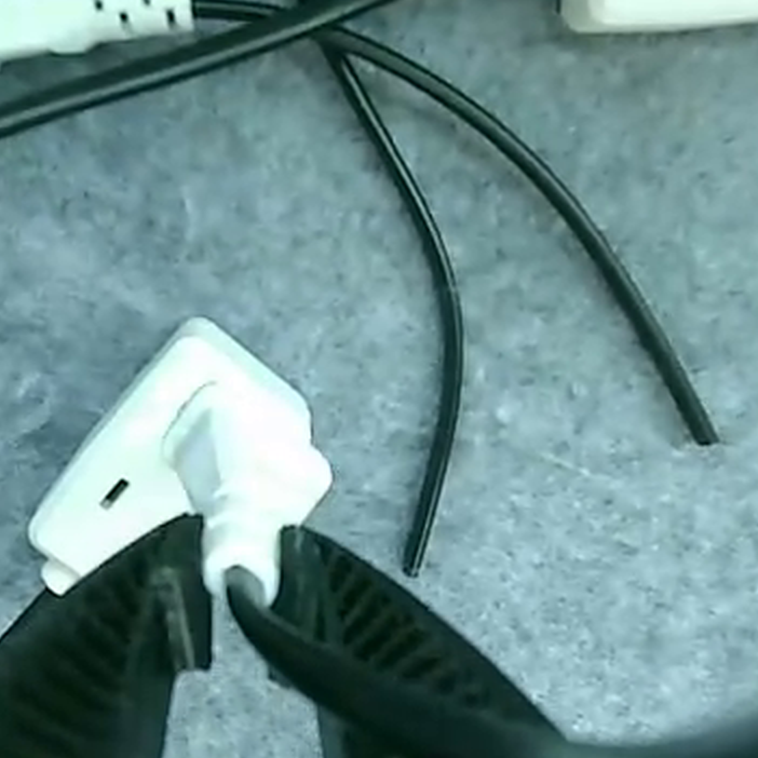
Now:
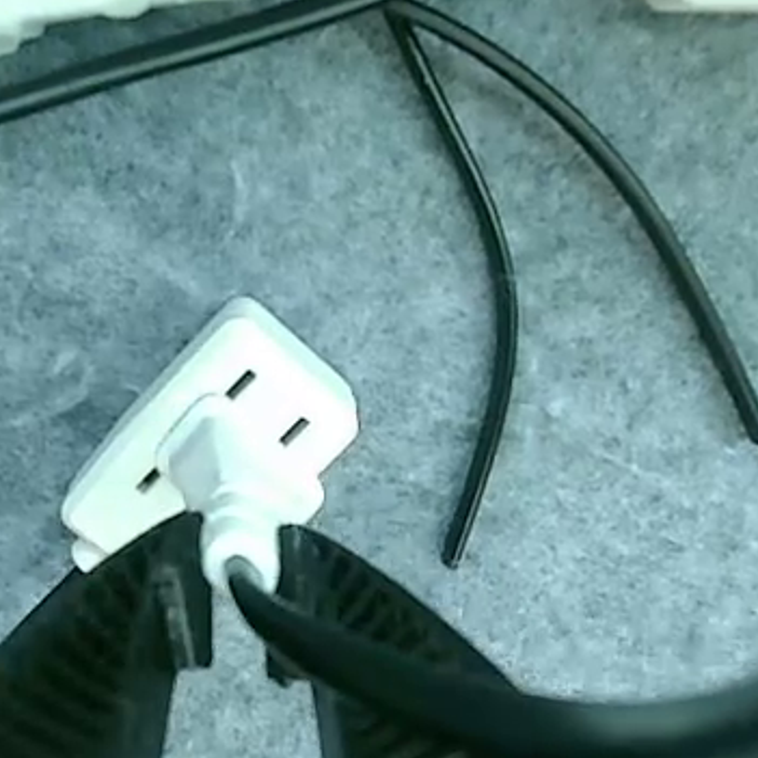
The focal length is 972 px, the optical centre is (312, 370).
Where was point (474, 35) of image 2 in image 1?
[405, 61]
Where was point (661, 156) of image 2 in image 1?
[591, 170]
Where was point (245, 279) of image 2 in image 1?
[198, 300]
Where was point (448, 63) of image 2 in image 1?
[382, 88]
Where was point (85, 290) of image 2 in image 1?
[45, 315]
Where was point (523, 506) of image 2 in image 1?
[479, 513]
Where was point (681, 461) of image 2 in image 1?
[630, 463]
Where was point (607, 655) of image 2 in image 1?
[570, 659]
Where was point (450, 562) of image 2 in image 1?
[410, 571]
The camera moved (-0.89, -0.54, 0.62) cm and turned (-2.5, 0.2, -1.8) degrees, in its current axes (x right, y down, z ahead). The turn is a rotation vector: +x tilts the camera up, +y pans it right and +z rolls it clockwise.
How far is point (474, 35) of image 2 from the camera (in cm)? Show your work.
Match in image 1: (405, 61)
Lens distortion: small
Corrected for the turn = (405, 61) rotated by (2.5, -0.2, 1.8) degrees = (413, 17)
Shift in x = 413 - 474 = -61 px
Pixels from centre = 413 - 312 = 101 px
Depth = (focal length * move right - pixels from centre * move ahead) / shift = (972 * (-0.89) - 101 * 0.62) / (-61) = (-865.08 - 62.62) / (-61) = -927.7 / (-61) = 15.2 cm
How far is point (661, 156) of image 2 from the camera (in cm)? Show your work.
Match in image 1: (591, 170)
Lens distortion: small
Corrected for the turn = (591, 170) rotated by (2.5, -0.2, 1.8) degrees = (597, 135)
Shift in x = 597 - 661 = -64 px
Pixels from centre = 597 - 312 = 285 px
Depth = (focal length * move right - pixels from centre * move ahead) / shift = (972 * (-0.89) - 285 * 0.62) / (-64) = (-865.08 - 176.7) / (-64) = -1041.78 / (-64) = 16.3 cm
